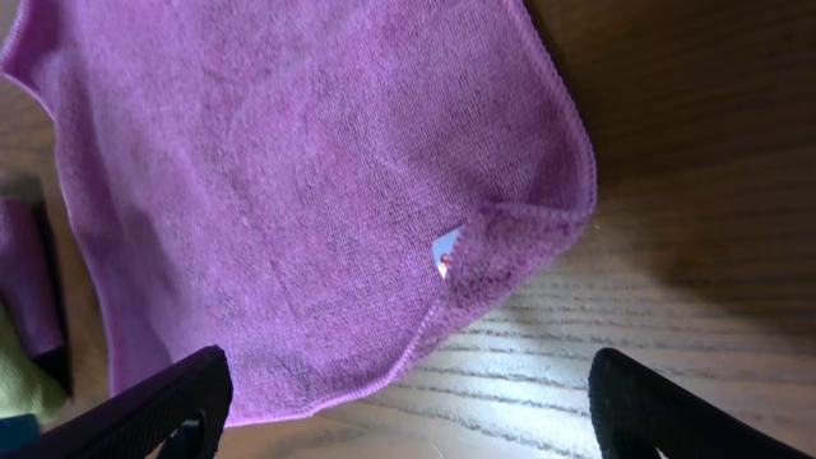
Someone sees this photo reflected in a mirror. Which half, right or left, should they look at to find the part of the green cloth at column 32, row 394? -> Right.
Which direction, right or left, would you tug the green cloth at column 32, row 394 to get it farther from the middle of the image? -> Left.
